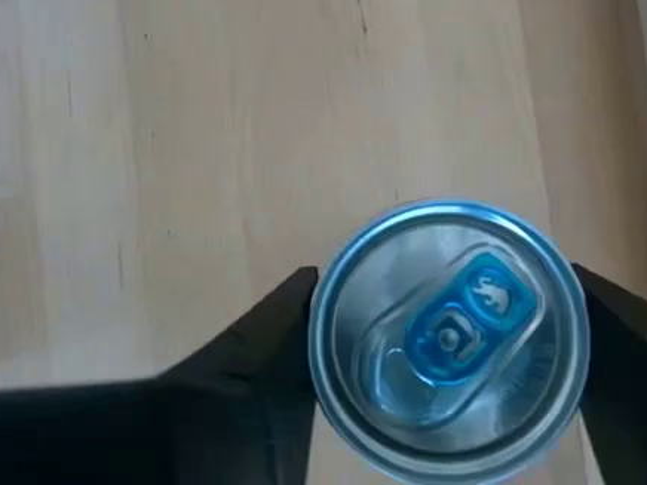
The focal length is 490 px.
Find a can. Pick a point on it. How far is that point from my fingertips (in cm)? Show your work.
Where the fingertips would meet: at (438, 302), depth ~ 10.9 cm
Can: at (447, 353), depth ~ 8.5 cm
Ahead = object depth - fingertip depth = 8.5 - 10.9 = -2.4 cm
Right of the fingertips ~ -0.1 cm
Down from the fingertips ~ 0.5 cm
Distance = sqrt(ahead**2 + right**2 + down**2) = sqrt((-2.4)**2 + (-0.1)**2 + 0.5**2) = 2.5 cm
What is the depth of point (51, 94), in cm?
21.8
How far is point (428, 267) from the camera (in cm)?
8.9
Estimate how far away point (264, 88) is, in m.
0.220
